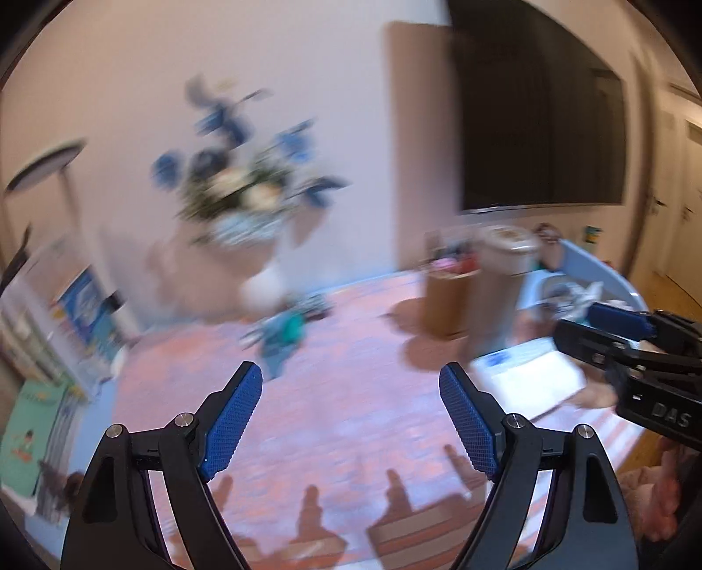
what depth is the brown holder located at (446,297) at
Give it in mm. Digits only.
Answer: 363
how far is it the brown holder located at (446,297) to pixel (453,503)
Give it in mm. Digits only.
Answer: 270
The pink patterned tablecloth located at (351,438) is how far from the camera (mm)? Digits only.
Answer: 293
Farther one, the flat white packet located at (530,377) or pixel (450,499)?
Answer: flat white packet located at (530,377)
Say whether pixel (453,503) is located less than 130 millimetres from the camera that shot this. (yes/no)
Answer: no
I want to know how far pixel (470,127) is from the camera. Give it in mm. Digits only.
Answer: 375
